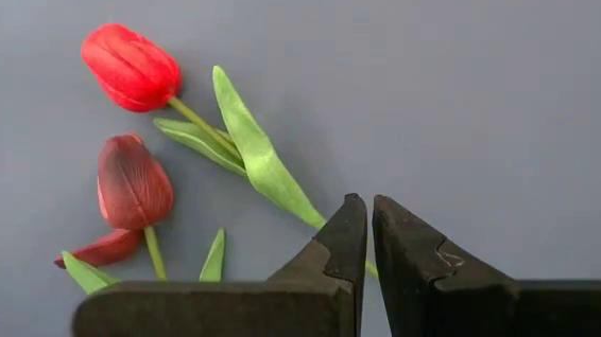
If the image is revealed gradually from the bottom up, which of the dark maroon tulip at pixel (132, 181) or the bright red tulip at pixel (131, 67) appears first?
The dark maroon tulip.
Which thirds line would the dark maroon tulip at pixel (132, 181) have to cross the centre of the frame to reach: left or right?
Right.
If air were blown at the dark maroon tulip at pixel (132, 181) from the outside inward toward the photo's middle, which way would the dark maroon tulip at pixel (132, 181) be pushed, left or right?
Right.
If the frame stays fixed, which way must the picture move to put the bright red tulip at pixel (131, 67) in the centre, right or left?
Right.
